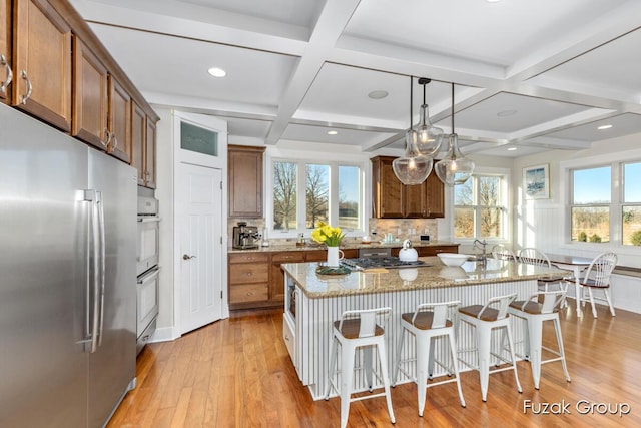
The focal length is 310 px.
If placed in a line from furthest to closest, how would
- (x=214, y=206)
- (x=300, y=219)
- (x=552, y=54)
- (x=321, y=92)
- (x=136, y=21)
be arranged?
(x=300, y=219), (x=214, y=206), (x=321, y=92), (x=552, y=54), (x=136, y=21)

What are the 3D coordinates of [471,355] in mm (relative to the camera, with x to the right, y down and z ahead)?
(1350, 1265, 2752)

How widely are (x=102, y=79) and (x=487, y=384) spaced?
3.45 meters

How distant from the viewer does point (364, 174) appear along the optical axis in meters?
5.54

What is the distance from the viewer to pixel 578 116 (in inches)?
151

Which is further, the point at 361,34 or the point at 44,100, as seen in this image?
the point at 361,34

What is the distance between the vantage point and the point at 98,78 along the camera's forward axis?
196 cm

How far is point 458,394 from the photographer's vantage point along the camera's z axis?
2.32 metres

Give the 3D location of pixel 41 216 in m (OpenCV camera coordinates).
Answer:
(-1.13, 0.01, 1.25)

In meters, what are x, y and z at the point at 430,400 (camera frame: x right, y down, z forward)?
(0.81, 1.38, 2.27)

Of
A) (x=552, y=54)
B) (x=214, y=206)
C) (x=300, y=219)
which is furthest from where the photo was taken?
(x=300, y=219)

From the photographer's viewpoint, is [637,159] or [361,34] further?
[637,159]

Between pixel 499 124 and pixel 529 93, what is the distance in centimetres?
140

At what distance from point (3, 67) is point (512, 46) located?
2.97 meters

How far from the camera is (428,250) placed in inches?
207

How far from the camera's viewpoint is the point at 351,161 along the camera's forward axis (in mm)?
5438

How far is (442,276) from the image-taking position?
7.92 feet

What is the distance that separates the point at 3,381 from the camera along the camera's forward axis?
107 cm

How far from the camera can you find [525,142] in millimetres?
4879

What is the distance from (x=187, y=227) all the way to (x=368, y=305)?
2.29m

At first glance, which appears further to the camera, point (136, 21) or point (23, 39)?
point (136, 21)

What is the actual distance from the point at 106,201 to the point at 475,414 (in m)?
2.75

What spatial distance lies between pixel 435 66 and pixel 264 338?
3138 mm
